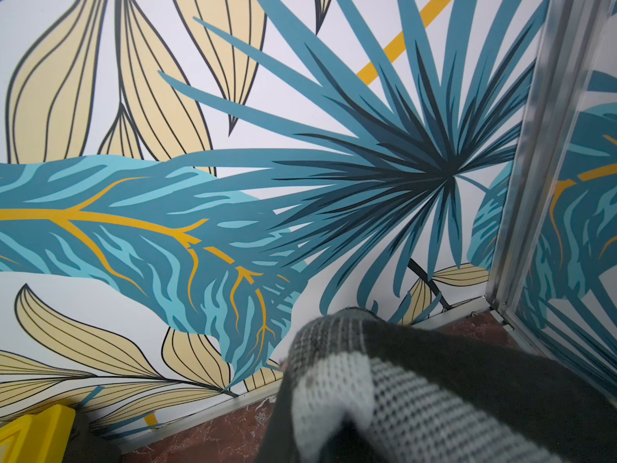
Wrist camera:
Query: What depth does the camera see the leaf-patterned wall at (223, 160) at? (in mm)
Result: 270 mm.
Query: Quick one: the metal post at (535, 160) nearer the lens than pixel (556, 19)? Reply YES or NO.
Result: NO.
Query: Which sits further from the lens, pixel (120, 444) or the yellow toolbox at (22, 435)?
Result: Pixel (120, 444).
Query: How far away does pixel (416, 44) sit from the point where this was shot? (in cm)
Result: 25 cm.
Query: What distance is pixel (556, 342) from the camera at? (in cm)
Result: 43 cm.
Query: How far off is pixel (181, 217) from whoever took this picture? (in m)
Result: 0.29 m.
